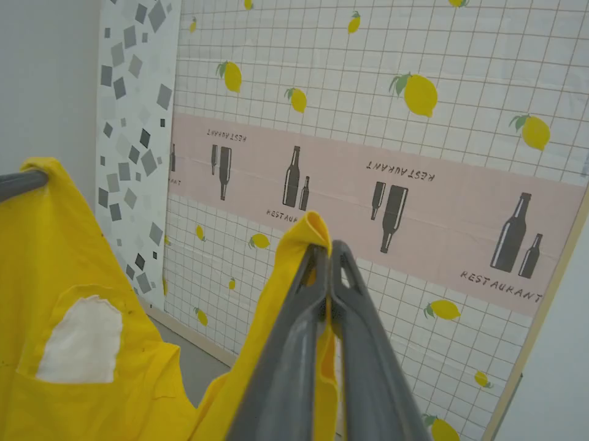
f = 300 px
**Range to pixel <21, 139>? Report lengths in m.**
The camera is 1.237m from pixel <21, 139>.

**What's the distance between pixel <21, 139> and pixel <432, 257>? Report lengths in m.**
Just about 1.566m.

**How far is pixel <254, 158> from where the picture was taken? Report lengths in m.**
Around 0.975m.

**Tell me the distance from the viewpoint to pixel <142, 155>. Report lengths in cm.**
Around 126.7cm.

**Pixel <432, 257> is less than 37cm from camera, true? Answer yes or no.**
No.

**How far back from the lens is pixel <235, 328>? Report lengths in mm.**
Depth: 1135mm.

